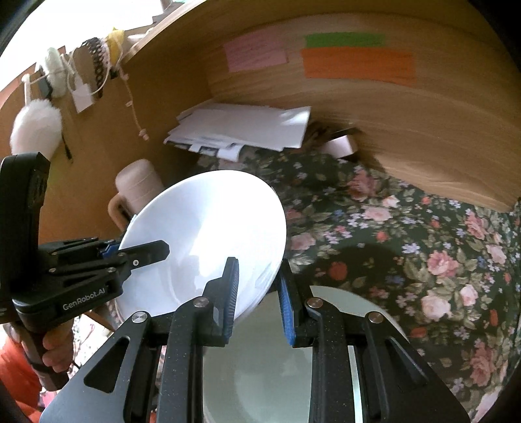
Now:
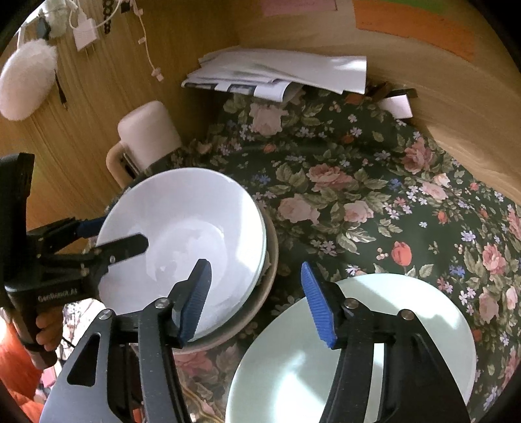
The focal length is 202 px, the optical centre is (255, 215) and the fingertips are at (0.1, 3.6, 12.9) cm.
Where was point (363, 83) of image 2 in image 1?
[301, 136]
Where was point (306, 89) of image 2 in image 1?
[258, 148]
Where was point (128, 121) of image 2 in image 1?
[123, 175]
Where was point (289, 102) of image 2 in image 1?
[246, 158]
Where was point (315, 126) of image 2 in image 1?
[269, 175]
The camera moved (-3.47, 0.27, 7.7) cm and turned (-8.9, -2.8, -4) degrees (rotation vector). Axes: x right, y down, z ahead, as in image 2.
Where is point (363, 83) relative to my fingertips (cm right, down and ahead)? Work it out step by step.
Same point in image 1: (301, 136)
Lens distortion: too large to triangulate
Estimated depth ≈ 16.5 cm
Right of the camera ≈ 12.1 cm
Down from the camera ≈ -14.8 cm
Offset = (right, down, depth) - fingertips = (12.1, -14.8, 16.5) - (0.1, 3.6, 12.9) = (12.0, -18.4, 3.6) cm
Between the fingers? no
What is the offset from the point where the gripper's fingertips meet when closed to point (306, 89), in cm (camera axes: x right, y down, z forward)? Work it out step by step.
Same point in image 1: (258, 148)
Lens distortion: too large to triangulate
Estimated depth ≈ 21.6 cm
Right of the camera ≈ 6.6 cm
Down from the camera ≈ -16.2 cm
Offset = (right, down, depth) - fingertips = (6.6, -16.2, 21.6) - (0.1, 3.6, 12.9) = (6.5, -19.8, 8.7) cm
Between the fingers? no
